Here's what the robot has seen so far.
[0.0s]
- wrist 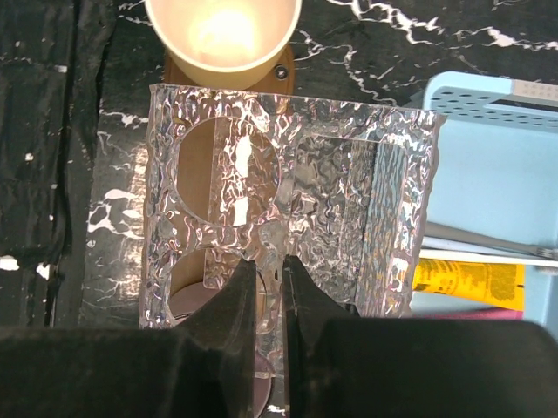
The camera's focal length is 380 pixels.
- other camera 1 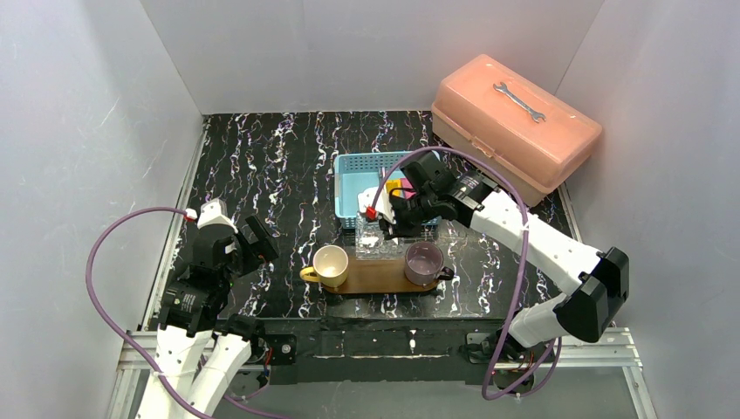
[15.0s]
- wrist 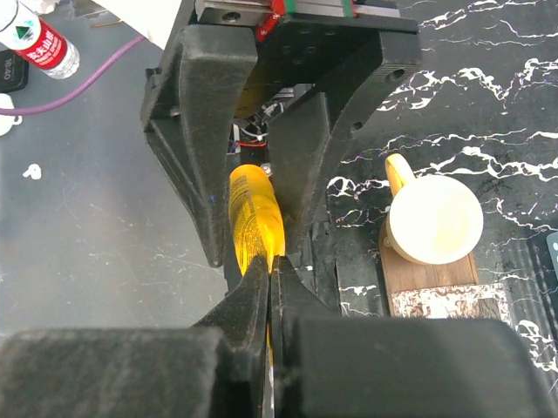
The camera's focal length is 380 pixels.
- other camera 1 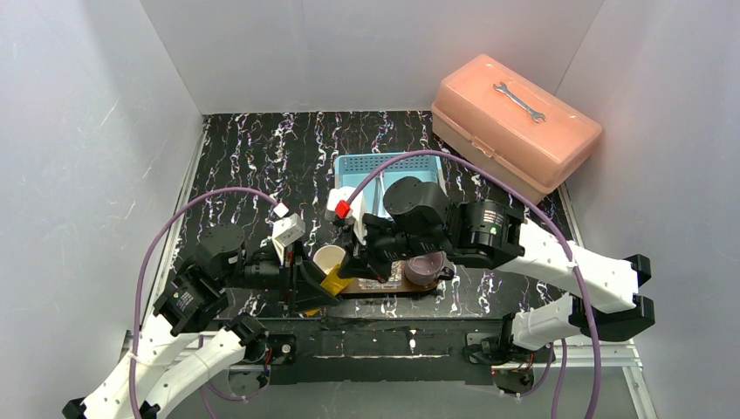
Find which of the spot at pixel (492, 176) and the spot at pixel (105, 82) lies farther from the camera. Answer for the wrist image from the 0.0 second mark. The spot at pixel (492, 176).
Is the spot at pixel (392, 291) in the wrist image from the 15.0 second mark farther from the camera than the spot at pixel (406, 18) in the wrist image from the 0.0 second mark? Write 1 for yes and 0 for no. 1
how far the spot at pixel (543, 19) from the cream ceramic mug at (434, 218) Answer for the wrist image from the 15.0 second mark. Approximately 0.352 meters.
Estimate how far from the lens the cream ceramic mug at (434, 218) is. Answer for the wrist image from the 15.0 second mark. Approximately 0.348 meters.
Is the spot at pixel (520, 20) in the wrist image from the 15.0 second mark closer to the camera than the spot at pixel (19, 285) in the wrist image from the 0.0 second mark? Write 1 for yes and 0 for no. 0
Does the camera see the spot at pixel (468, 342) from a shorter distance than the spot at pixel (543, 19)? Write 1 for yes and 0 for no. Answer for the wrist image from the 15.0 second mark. 1
